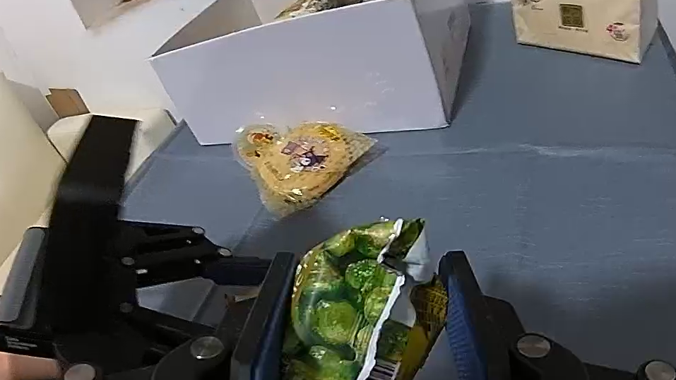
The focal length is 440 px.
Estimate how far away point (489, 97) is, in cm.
36.3
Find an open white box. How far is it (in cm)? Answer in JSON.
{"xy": [318, 74], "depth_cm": 34.8}
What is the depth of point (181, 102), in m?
0.423
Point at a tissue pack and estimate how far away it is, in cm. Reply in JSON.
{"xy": [583, 10], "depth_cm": 33.6}
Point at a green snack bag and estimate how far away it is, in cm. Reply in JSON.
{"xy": [360, 336], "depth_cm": 9.1}
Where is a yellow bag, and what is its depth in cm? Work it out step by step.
Location: (300, 162)
Endpoints: (253, 180), (347, 129)
Span in pixels = sqrt((347 - 253)^2 + (180 - 129)^2) = 107 px
True span: about 9.0 cm
Depth = focal length * true span / span in pixels = 440 * 9.0 / 107 = 37.0 cm
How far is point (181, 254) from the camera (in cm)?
22.7
